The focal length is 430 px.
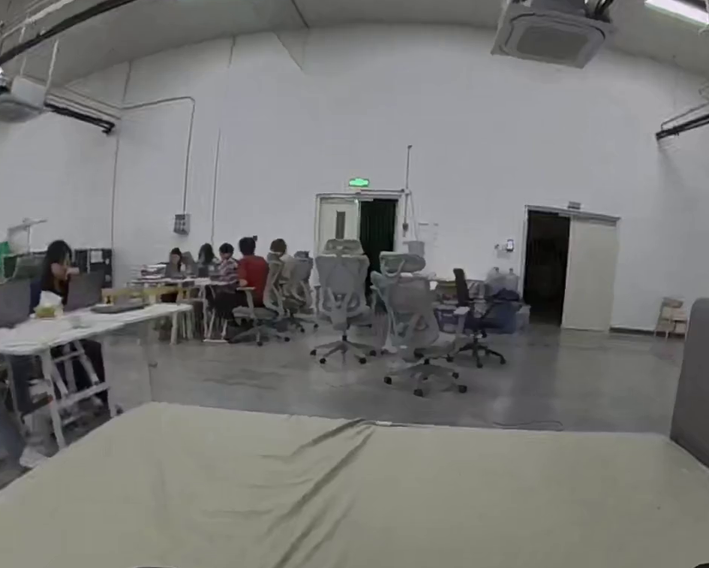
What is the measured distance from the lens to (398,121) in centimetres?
683.6

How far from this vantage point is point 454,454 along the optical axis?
3.675ft

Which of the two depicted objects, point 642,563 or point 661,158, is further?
point 661,158

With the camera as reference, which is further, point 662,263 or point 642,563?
point 662,263

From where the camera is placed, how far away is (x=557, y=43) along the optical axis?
3433 mm

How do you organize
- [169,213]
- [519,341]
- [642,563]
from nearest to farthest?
[642,563]
[519,341]
[169,213]

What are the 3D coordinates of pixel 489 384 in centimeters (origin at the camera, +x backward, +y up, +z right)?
(-347.4, -85.6, 115.9)

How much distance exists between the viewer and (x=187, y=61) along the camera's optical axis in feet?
24.37

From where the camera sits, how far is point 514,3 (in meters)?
3.09

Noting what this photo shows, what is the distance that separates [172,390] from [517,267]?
546.5 centimetres

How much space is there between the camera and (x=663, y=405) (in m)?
2.86

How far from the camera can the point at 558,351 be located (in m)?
4.87

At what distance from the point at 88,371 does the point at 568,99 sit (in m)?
7.40

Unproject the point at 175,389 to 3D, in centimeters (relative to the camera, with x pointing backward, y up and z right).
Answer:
(-337.3, -81.6, -154.0)

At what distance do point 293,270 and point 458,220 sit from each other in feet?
9.43

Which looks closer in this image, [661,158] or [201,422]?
[201,422]

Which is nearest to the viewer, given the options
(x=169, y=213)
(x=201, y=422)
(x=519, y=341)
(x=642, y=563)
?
(x=642, y=563)

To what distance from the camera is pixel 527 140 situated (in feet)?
21.17

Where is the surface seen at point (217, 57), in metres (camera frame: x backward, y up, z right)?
(-7.314, 4.295, -2.711)

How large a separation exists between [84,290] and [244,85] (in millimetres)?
6055

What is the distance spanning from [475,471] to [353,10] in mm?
7416

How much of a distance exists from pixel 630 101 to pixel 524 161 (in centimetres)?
230.7

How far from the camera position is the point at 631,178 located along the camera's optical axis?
6120 mm
